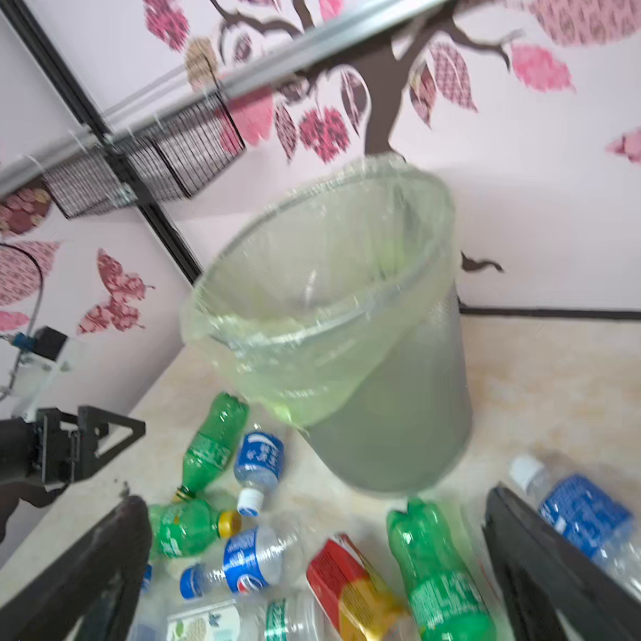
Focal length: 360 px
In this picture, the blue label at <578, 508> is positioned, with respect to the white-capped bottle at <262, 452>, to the right.
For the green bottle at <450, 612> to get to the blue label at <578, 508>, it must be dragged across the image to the right.
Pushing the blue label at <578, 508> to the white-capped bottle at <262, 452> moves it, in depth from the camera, farther
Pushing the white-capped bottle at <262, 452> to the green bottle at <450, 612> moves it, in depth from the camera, closer
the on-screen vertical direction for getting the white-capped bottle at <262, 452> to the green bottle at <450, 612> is down
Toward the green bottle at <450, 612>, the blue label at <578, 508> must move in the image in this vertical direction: down.
